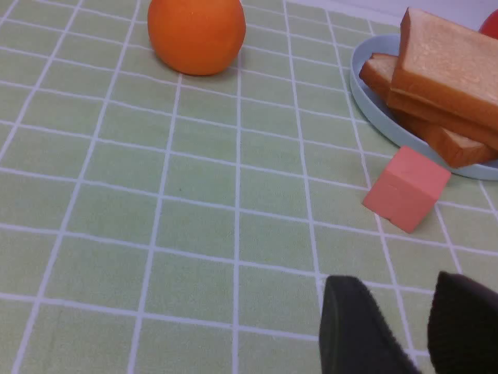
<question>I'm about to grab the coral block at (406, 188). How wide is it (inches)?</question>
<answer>~1.4 inches.</answer>
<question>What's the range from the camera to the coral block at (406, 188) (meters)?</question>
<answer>~0.289 meters.</answer>
